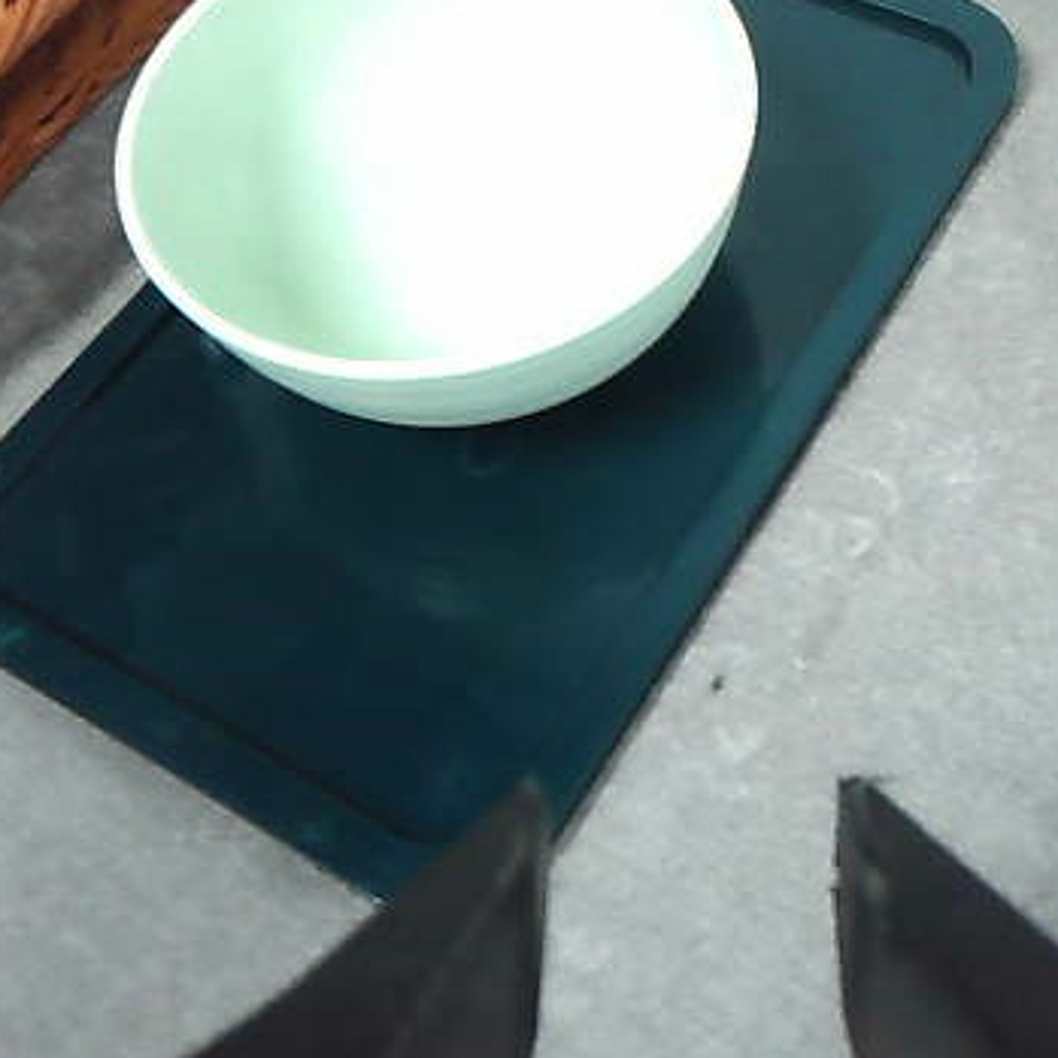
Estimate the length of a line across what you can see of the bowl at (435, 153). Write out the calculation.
Real size ≈ 13.3 cm
Edge pixels: (139, 75), (728, 222)
Size in pixels = sqrt((728 - 139)^2 + (222 - 75)^2) = 607 px
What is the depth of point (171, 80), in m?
0.30
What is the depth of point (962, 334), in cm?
32.6
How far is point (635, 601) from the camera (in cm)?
29.5
